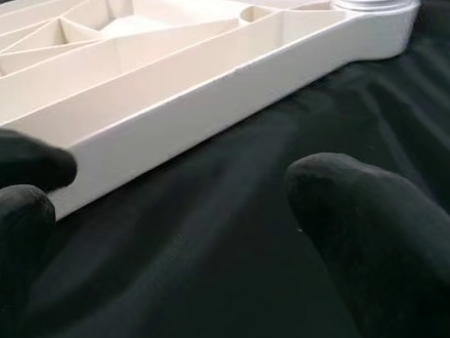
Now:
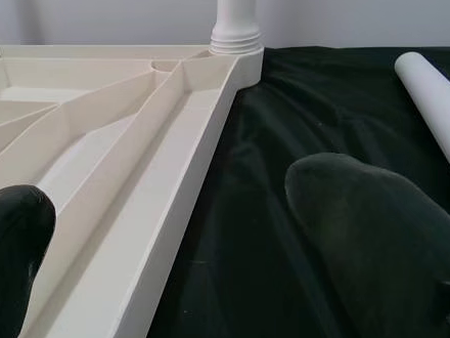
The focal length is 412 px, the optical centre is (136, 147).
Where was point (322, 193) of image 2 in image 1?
on the gripper
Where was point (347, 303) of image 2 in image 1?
on the gripper
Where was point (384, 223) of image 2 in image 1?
on the gripper
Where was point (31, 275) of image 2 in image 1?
on the gripper
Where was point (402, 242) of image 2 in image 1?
on the gripper
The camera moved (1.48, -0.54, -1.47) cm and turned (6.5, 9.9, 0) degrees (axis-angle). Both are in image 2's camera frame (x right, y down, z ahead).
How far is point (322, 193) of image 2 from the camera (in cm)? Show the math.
Match in image 1: it moves with the camera, so can't triangulate
Estimated depth ≈ 8.8 cm
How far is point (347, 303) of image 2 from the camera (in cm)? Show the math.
Match in image 1: it moves with the camera, so can't triangulate
Estimated depth ≈ 7.9 cm
